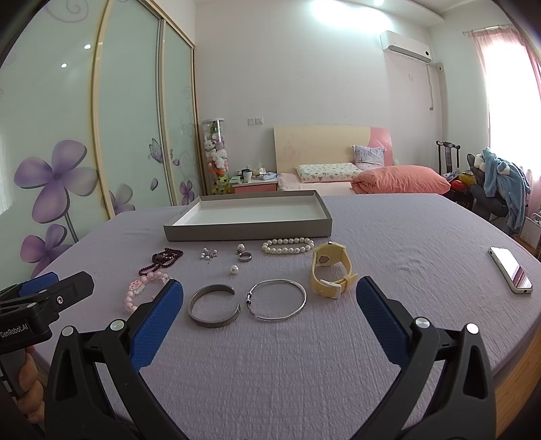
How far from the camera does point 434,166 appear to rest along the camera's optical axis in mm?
2354

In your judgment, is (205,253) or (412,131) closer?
(205,253)

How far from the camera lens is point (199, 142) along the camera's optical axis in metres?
2.261

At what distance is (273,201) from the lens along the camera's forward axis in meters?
0.555

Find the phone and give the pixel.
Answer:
(511,274)

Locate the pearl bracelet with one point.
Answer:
[287, 245]

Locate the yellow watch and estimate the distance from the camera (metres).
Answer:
[331,272], 0.273 metres

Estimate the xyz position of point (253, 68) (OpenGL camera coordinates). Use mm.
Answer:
(-193, 1778, -1979)

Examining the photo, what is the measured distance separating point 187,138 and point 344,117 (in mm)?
1821

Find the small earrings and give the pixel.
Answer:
(209, 254)

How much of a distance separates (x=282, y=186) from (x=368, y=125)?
1.438 m

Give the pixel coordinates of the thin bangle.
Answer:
(277,300)

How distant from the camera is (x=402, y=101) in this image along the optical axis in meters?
2.053

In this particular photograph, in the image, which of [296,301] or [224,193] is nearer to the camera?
[296,301]

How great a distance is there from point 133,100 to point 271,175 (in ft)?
5.218

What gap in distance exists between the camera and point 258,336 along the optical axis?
0.186 metres

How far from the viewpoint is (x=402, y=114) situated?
2121mm

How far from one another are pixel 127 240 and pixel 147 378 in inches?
14.77

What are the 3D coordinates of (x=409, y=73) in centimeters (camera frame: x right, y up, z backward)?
(197.6, 206.8, -187.7)

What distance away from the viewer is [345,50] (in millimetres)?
1845

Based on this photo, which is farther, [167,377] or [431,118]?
[431,118]

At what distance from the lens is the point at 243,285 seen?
0.865 feet

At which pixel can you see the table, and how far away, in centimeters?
(406, 257), 27.8 centimeters
